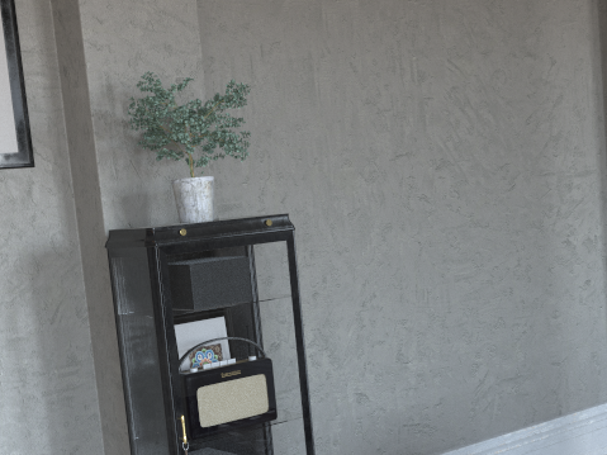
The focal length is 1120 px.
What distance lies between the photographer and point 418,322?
502 cm

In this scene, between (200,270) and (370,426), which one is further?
(370,426)

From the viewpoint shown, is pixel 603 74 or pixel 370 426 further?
pixel 603 74

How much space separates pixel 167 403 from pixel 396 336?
1643 millimetres

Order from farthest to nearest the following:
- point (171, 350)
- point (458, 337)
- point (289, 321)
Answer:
point (458, 337) → point (289, 321) → point (171, 350)

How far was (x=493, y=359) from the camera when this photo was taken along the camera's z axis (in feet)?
17.4

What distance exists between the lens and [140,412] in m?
3.68

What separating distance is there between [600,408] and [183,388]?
2.96 meters

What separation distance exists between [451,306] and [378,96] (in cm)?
102

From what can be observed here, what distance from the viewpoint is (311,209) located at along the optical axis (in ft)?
15.3

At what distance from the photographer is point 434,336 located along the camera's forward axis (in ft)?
16.7

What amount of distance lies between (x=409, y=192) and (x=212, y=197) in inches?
58.2

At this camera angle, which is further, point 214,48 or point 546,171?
point 546,171

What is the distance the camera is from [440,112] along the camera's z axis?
5.13 metres

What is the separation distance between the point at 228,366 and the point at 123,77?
1067 millimetres

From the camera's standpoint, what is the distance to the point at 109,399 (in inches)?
157

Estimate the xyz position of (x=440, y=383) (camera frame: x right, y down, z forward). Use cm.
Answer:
(63, 72, 510)

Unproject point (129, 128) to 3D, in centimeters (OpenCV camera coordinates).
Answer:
(-57, -32, 376)

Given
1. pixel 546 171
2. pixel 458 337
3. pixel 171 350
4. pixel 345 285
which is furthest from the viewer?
pixel 546 171

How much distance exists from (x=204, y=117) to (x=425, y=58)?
1617 mm

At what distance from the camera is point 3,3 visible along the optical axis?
3.89 m

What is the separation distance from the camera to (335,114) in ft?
15.6

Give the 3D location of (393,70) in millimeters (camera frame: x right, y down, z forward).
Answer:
(394, -681, 4961)
